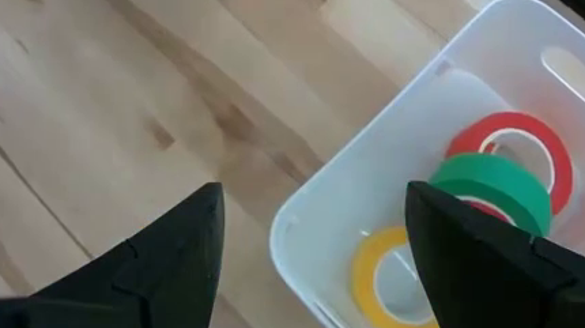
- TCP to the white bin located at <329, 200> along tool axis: 15.3 centimetres
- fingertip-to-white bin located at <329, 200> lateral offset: Right: 1.8 centimetres
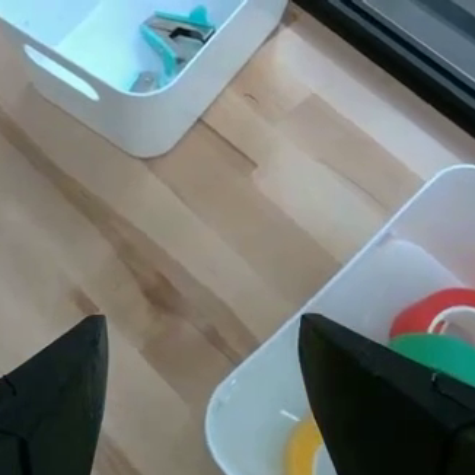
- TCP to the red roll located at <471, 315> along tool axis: 11.8 centimetres
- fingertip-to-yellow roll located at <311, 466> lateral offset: Right: 6.2 centimetres
